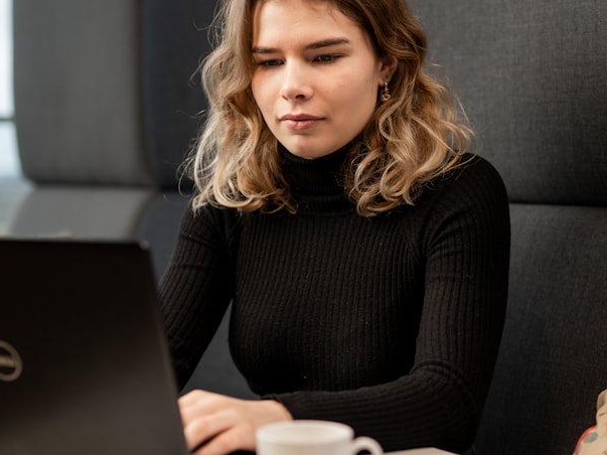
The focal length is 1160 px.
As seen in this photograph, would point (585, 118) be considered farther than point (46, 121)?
No

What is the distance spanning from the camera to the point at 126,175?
2864 mm

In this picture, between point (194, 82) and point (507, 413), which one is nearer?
point (507, 413)

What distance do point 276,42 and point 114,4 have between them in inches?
56.5

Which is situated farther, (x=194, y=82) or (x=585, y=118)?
(x=194, y=82)

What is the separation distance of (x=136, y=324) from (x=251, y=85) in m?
0.75

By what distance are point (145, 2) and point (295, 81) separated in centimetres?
138

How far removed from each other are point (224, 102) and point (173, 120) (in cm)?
101

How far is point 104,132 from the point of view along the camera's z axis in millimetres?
2890

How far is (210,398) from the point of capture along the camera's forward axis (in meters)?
1.08

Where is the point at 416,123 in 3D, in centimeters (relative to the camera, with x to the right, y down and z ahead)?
(15, -14, 156)

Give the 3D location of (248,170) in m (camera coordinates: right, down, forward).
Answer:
(-0.08, -0.08, 1.62)

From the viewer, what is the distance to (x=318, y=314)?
5.01 ft

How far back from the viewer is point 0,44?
3738mm

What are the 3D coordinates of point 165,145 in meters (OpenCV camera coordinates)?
(-0.32, -0.19, 2.70)

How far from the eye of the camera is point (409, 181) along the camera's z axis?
57.8 inches

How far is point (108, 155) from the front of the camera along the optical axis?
9.50 feet

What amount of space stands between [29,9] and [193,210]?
1.72 m

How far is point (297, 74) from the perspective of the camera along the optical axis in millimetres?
1483

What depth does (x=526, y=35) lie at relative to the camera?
5.50 ft

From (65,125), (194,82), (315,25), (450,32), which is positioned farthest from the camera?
(65,125)

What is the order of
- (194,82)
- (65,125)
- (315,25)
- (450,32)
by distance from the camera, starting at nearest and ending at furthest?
(315,25) < (450,32) < (194,82) < (65,125)

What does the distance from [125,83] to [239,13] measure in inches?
50.8
